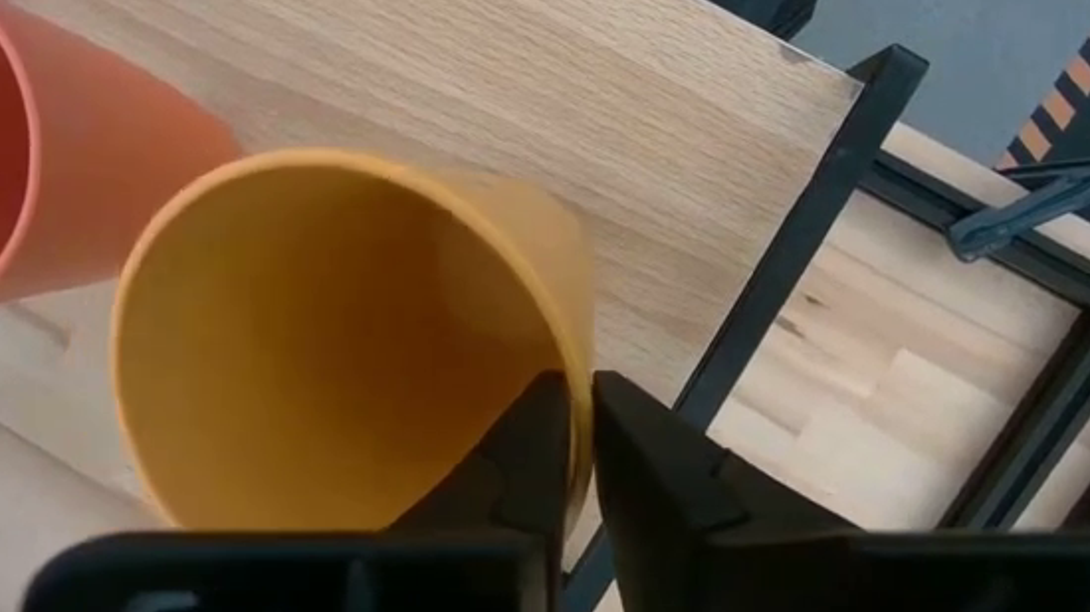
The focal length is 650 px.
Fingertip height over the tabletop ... 140mm
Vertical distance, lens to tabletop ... 248mm
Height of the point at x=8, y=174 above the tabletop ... 66mm
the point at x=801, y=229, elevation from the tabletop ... 46mm
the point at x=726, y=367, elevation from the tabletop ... 46mm
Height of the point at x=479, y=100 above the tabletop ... 0mm
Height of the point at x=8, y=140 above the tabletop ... 67mm
